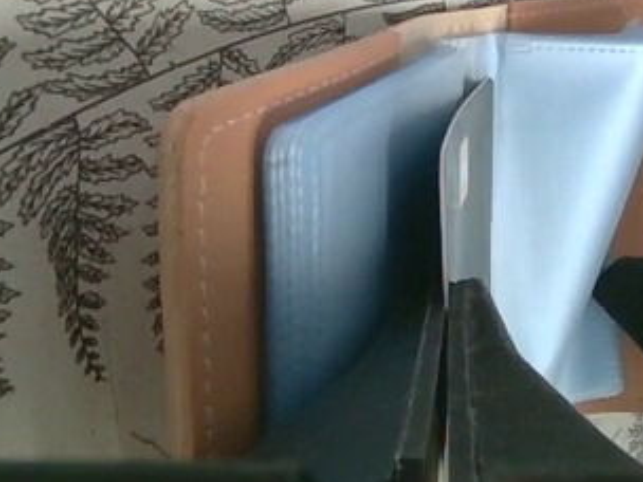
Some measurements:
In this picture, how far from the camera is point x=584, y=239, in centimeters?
Its depth is about 18.7 centimeters.
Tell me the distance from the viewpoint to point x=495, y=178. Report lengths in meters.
I'd say 0.173 meters.
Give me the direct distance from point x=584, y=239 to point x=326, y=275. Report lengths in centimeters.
Somewhere around 9.3 centimeters.
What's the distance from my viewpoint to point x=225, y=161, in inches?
Somewhere near 3.8 inches.
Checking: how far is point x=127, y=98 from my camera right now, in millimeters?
Maybe 119 millimeters.
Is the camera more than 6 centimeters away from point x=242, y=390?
yep
